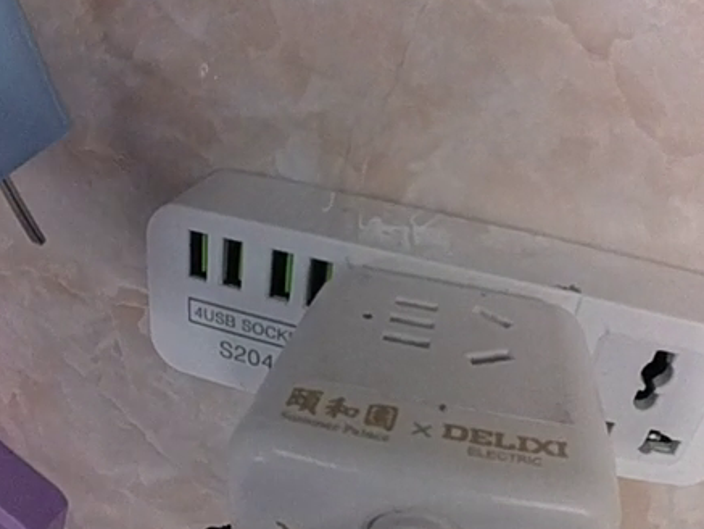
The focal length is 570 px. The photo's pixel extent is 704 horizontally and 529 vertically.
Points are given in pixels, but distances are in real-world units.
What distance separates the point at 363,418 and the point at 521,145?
0.293 ft

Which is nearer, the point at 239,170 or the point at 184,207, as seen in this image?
the point at 184,207

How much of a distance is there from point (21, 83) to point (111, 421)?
0.562ft

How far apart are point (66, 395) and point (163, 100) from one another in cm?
13.5

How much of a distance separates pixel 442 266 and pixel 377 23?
6.4 cm

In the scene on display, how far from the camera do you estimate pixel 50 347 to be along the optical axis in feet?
0.68

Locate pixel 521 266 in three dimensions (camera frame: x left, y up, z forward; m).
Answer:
(-0.037, -0.001, 0.122)

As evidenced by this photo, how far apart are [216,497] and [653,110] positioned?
0.676ft

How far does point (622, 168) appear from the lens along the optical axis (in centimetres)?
13.1

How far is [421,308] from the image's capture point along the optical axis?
104 millimetres

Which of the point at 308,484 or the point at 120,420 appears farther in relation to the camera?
the point at 120,420

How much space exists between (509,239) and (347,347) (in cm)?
6.3

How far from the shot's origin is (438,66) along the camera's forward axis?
0.439 feet

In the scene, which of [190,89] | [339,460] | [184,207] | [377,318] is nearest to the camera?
[339,460]

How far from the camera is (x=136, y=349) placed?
0.19m

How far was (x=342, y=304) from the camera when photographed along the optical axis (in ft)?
0.34

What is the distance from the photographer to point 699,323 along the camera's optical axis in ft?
0.36

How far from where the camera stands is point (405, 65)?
136 mm

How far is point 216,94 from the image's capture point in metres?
0.15

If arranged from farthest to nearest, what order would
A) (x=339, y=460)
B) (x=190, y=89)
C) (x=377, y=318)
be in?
(x=190, y=89)
(x=377, y=318)
(x=339, y=460)

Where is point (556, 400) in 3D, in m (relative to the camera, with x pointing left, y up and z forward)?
(-0.031, -0.021, 0.081)

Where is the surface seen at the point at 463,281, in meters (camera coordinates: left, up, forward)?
(-0.023, -0.004, 0.118)
